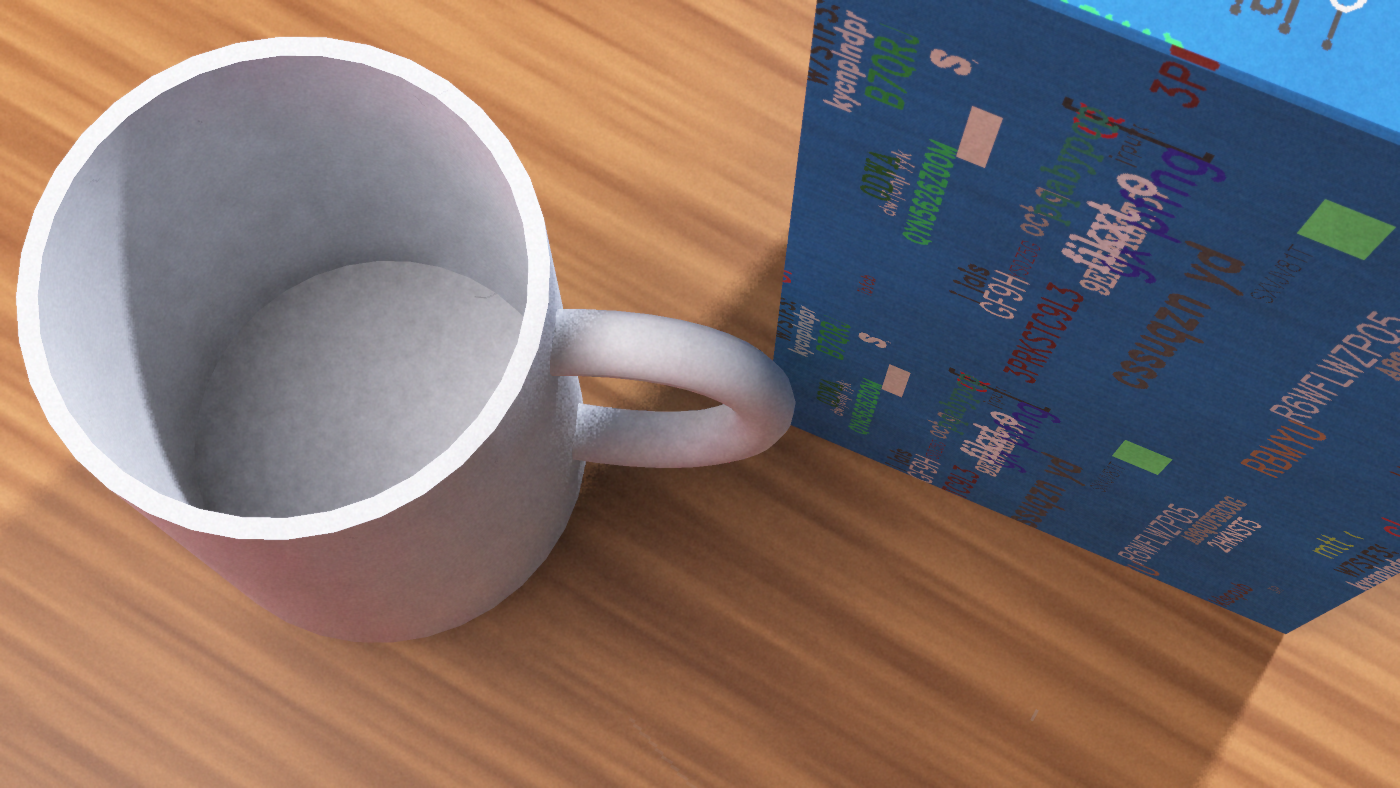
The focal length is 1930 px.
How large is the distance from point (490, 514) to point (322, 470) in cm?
6.9

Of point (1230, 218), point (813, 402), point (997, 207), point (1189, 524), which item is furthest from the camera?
point (813, 402)

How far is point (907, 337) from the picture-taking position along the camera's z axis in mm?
288

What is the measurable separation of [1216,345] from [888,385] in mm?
79

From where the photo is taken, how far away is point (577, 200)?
14.69 inches

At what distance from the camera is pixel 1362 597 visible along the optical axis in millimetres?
352

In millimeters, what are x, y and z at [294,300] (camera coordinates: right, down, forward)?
(-76, -18, 363)

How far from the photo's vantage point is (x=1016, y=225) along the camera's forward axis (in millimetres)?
234

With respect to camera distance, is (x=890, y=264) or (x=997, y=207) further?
(x=890, y=264)

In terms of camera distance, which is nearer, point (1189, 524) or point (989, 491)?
point (1189, 524)

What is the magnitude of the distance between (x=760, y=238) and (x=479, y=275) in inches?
2.15

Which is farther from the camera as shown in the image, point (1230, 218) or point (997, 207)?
point (997, 207)

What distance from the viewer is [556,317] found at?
0.284 meters

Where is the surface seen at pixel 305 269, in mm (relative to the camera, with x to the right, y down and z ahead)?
(-74, -23, 360)

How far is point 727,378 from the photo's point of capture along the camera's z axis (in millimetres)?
286

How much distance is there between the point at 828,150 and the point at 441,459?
0.229 feet

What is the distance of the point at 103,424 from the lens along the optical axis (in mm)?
290

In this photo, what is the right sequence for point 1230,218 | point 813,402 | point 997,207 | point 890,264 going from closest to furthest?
point 1230,218
point 997,207
point 890,264
point 813,402

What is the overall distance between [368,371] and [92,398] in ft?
0.249

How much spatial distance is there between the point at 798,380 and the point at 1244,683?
99 mm

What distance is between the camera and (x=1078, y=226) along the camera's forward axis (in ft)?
0.745

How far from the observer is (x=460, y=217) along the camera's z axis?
0.330 meters

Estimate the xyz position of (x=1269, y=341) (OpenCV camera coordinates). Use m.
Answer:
(0.069, -0.006, 0.234)
